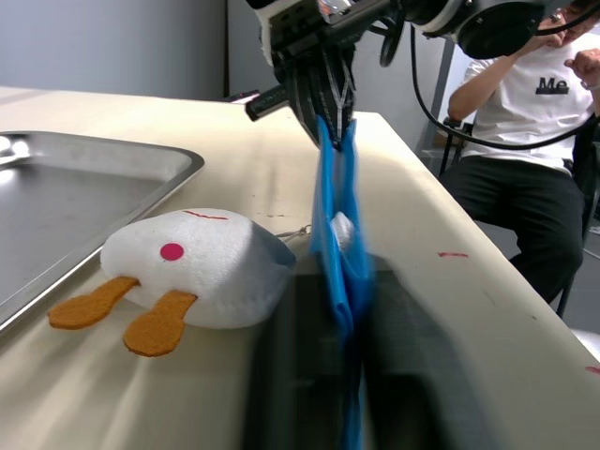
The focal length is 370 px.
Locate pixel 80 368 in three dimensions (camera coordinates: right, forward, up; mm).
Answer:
(-90, 148, -59)

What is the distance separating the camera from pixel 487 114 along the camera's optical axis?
1.18 m

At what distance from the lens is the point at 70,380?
0.14 metres

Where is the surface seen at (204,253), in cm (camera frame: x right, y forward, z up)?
(-4.0, 15.4, -1.2)

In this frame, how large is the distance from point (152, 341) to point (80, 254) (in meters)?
0.08

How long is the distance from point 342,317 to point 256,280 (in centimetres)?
9.3

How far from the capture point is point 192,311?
14.9 centimetres

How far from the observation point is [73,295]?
0.18m

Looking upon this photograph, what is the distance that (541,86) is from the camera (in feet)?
3.58

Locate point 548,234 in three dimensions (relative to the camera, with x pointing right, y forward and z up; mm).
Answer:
(657, 964, -26)

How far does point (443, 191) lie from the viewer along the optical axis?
0.34 metres

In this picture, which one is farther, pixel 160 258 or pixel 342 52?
pixel 342 52

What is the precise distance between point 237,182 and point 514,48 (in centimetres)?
27.0

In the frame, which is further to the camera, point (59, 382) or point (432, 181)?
point (432, 181)

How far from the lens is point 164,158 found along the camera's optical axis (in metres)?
0.32

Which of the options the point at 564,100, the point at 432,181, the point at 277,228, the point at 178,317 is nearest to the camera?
the point at 178,317

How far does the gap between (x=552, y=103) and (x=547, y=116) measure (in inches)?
1.55

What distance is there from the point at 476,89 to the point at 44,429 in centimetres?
126.0

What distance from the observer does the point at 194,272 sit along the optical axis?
0.15 meters

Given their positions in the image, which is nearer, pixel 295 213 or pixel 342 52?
pixel 342 52

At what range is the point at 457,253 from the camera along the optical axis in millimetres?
249

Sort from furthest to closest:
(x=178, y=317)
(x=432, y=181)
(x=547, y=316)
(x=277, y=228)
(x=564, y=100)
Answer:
(x=564, y=100)
(x=432, y=181)
(x=277, y=228)
(x=547, y=316)
(x=178, y=317)

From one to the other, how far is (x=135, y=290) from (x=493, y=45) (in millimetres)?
339
